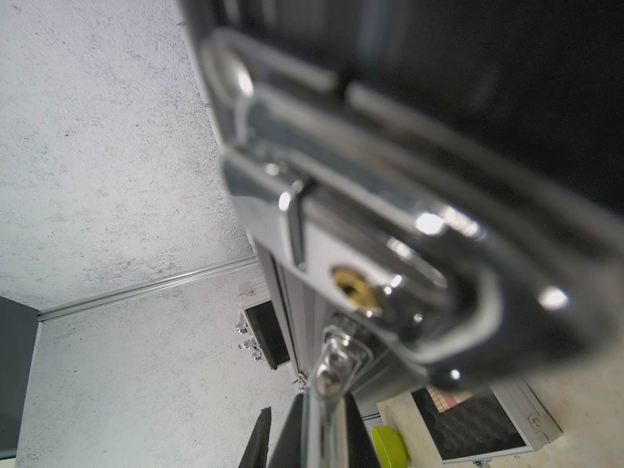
Assess if the spot at (42, 207) is at a larger distance from the camera than the spot at (148, 58). -> Yes.
Give an estimate of the distance between the spot at (112, 256) and the spot at (561, 374). -> 0.944 m.
please estimate depth for the spot at (614, 362) -> 0.153 m.
which of the spot at (555, 434) and the spot at (194, 136) does the camera see from farther away -> The spot at (194, 136).
Which would the camera see as farther away: the spot at (561, 374) or the spot at (112, 256)? -> The spot at (112, 256).
